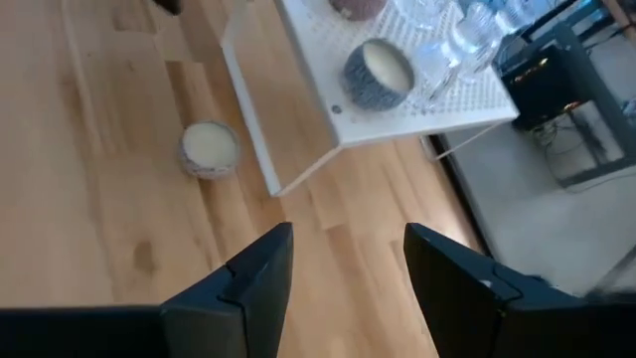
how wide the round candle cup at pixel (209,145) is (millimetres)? About 60 millimetres
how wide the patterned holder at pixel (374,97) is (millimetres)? About 60 millimetres
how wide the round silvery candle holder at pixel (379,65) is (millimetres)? About 61 millimetres
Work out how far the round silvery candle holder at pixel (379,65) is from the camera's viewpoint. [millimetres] About 270 millimetres
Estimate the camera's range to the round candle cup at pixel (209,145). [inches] About 13.4 inches
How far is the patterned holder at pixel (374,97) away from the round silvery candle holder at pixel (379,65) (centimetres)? About 2.7 centimetres
